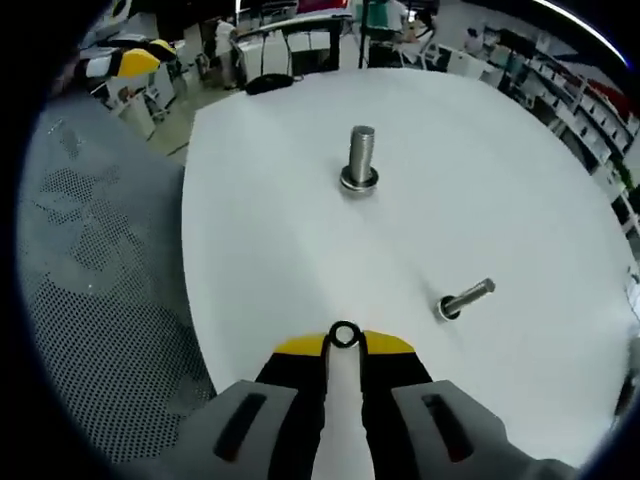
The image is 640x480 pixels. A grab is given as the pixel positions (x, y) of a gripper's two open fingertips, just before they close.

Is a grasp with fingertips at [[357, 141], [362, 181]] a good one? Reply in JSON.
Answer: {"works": true}

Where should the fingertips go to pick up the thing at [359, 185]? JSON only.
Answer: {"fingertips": [[334, 161], [383, 158]]}

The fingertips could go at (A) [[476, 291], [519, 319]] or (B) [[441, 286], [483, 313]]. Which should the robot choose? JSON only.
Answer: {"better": "B", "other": "finger_hits_object"}

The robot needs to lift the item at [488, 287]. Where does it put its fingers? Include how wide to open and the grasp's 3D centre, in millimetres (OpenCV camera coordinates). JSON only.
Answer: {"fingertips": [[453, 280], [471, 322]], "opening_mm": 31, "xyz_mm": [82, 40, 116]}

